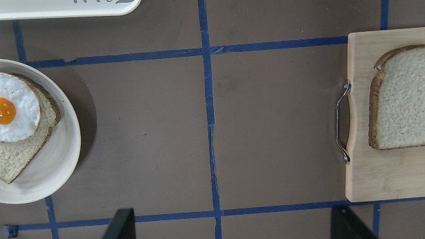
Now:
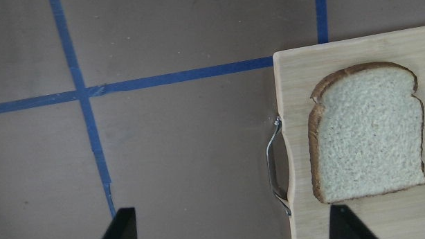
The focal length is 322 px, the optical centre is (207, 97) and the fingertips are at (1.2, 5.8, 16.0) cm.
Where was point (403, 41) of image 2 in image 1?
out of view
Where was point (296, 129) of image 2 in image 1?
[361, 91]
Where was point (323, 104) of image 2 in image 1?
[385, 71]
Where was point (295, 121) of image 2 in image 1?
[361, 84]
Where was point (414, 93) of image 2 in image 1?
out of view
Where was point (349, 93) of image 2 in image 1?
[403, 64]
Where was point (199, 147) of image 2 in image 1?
[285, 101]
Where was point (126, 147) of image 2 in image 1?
[231, 95]
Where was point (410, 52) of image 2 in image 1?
out of view
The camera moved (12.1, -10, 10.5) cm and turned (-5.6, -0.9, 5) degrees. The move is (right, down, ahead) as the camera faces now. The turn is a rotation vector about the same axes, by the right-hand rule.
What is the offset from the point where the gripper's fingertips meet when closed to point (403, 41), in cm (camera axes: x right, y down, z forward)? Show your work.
Same point in image 1: out of view, so can't triangulate
Estimated depth ≈ 29.3 cm
Right of the camera ≈ 18.0 cm
Down from the camera ≈ -5.1 cm
Offset = (right, down, depth) - fingertips = (18.0, -5.1, 29.3) - (1.2, 5.8, 16.0) = (16.8, -10.9, 13.3) cm
Is that point where the fingertips would close? no
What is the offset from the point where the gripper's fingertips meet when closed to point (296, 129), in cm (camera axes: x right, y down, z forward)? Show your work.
Same point in image 1: (361, 91)
Lens distortion: small
Corrected for the turn = (361, 91) rotated by (5.6, 0.9, -5) degrees = (366, 45)
Disparity in y = 45 - 129 = -84 px
Pixels from centre = 45 - 97 = -52 px
Depth = (focal length · move down - pixels from centre · move ahead) / disparity = (322 · (-10) - (-52) · 10.5) / (-84) = (-3220 - (-546)) / (-84) = -2674 / (-84) = 31.8 cm
Right of the camera = (x - centre x) · depth / focal length = (296 - 207) · 31.8 / 322 = 8.8 cm
Down from the camera = (y - centre y) · depth / focal length = (129 - 97) · 31.8 / 322 = 3.2 cm
Offset = (right, down, depth) - fingertips = (8.8, 3.2, 31.8) - (1.2, 5.8, 16.0) = (7.6, -2.6, 15.8) cm
Is that point where the fingertips would close? no
